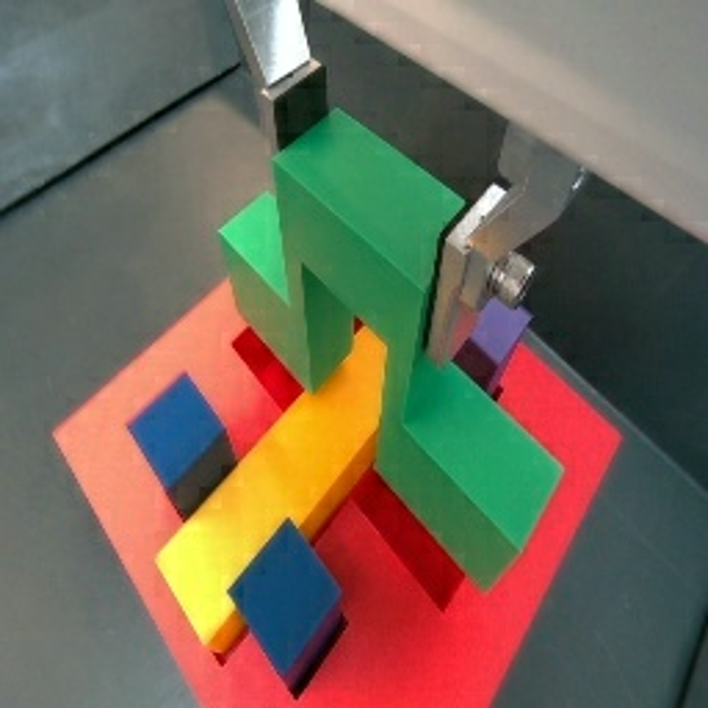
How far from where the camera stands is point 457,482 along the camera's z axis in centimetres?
15.5

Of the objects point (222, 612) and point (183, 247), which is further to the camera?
point (183, 247)

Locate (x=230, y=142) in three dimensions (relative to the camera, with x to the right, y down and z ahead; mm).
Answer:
(-113, -156, 423)

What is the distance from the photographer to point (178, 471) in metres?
0.174

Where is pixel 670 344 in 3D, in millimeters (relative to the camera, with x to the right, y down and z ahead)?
(209, -5, 275)

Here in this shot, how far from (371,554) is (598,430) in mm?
146

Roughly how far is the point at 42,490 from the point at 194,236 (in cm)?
18.3

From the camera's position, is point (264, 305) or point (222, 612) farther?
point (264, 305)

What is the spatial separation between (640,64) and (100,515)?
248 mm

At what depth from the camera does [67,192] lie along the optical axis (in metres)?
0.386

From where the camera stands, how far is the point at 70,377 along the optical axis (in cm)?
31.0

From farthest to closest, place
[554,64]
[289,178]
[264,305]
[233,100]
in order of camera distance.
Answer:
1. [233,100]
2. [264,305]
3. [289,178]
4. [554,64]

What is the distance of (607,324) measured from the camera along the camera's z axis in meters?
0.300

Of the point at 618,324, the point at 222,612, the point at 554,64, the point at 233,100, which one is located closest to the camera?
the point at 554,64

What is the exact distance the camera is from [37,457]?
28.4 centimetres

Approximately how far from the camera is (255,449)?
207 mm

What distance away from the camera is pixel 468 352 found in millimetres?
213

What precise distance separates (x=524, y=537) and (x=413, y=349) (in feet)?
0.207

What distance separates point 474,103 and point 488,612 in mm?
242

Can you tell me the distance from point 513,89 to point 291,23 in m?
0.095

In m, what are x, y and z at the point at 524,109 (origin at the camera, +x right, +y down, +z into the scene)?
(0.029, -0.030, 0.069)

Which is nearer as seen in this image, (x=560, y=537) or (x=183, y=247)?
(x=560, y=537)

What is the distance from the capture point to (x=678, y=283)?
0.258 metres
